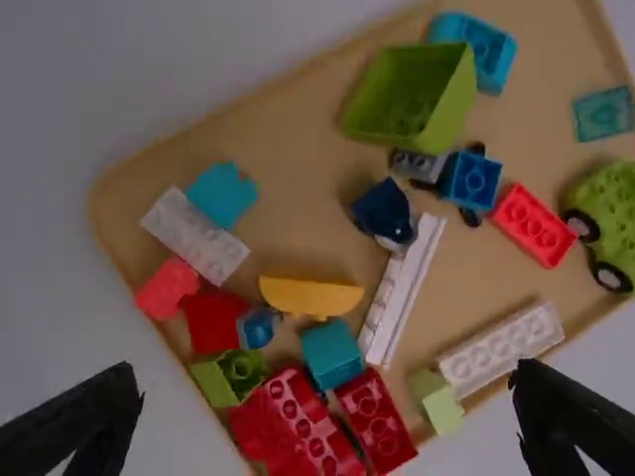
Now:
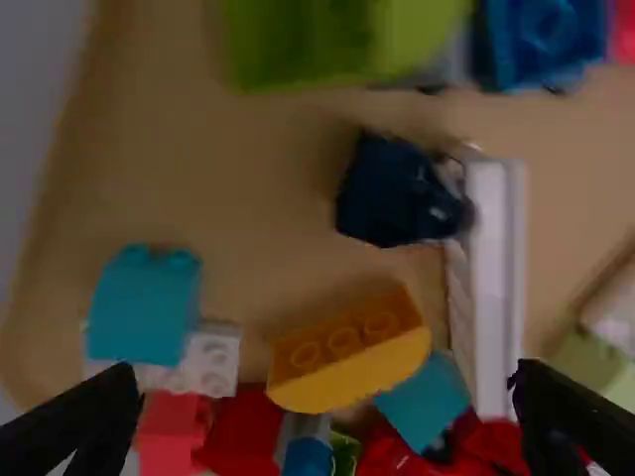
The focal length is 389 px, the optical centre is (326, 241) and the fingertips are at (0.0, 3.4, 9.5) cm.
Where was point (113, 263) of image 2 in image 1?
[219, 165]
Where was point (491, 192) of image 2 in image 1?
[427, 229]
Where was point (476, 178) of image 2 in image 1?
[424, 220]
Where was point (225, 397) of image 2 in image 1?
[214, 285]
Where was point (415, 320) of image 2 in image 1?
[354, 284]
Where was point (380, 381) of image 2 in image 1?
[320, 309]
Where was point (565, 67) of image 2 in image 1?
[473, 203]
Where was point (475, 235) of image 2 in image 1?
[411, 246]
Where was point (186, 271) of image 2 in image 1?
[250, 193]
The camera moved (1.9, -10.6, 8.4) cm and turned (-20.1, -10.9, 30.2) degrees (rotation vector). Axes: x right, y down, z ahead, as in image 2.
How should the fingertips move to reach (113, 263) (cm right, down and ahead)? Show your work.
In image 1: (219, 165)
Lens distortion: small
Corrected for the turn = (219, 165) rotated by (20.1, 10.9, -30.2) degrees = (224, 73)
Parallax in y = 73 − 263 = -190 px
Pixels from centre = 73 − 241 = -168 px
Depth = (focal length × move down − pixels from centre × move ahead) ÷ parallax = (389 × (-10.6) − (-168) × 8.4) ÷ (-190) = (-4123.4 − (-1411.2)) ÷ (-190) = -2712.2 ÷ (-190) = 14.3 cm
Right of the camera = (x − centre x) × depth ÷ focal length = (113 − 326) × 14.3 ÷ 389 = -7.8 cm
Down from the camera = (y − centre y) × depth ÷ focal length = (263 − 241) × 14.3 ÷ 389 = 0.8 cm
From the fingertips = (right, down, depth) − fingertips = (-7.8, 0.8, 14.3) − (0.0, 3.4, 9.5) = (-7.8, -2.6, 4.8) cm
Between the fingers? no
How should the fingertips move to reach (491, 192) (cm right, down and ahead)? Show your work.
In image 1: (427, 229)
Lens distortion: small
Corrected for the turn = (427, 229) rotated by (20.1, 10.9, -30.2) degrees = (460, 3)
Parallax in y = 3 − 192 = -189 px
Pixels from centre = 3 − 241 = -238 px
Depth = (focal length × move down − pixels from centre × move ahead) ÷ parallax = (389 × (-10.6) − (-238) × 8.4) ÷ (-189) = (-4123.4 − (-1999.2)) ÷ (-189) = -2124.2 ÷ (-189) = 11.2 cm
Right of the camera = (x − centre x) × depth ÷ focal length = (491 − 326) × 11.2 ÷ 389 = 4.8 cm
Down from the camera = (y − centre y) × depth ÷ focal length = (192 − 241) × 11.2 ÷ 389 = -1.4 cm
From the fingertips = (right, down, depth) − fingertips = (4.8, -1.4, 11.2) − (0.0, 3.4, 9.5) = (4.8, -4.8, 1.7) cm
Between the fingers? no
